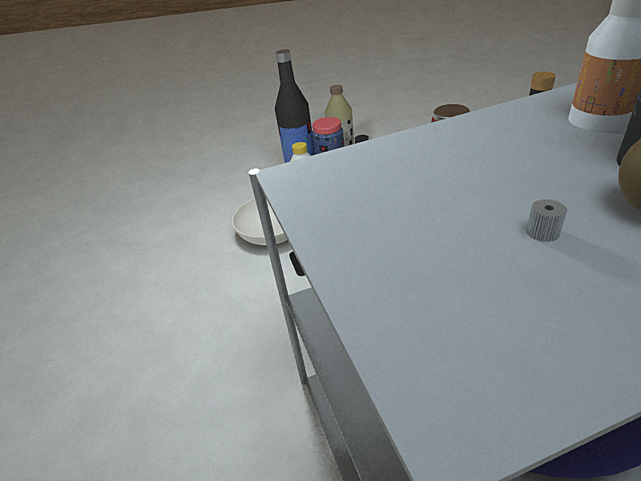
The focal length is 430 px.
From the viewpoint of this shot, is pixel (335, 452) under 23 cm away?

No

please estimate depth for the bottle at pixel (292, 110)
In cm, please.

91.6 cm

Which is the more faraway one, pixel (346, 105) or the gear at pixel (546, 220)?

Pixel (346, 105)

Roughly how far is the bottle at pixel (292, 110) from the gear at pixel (546, 220) in the actual scene? In cm, please.

72.9 cm

I'd like to know which is nearer the camera: pixel (558, 49) or pixel (554, 416).

Pixel (554, 416)

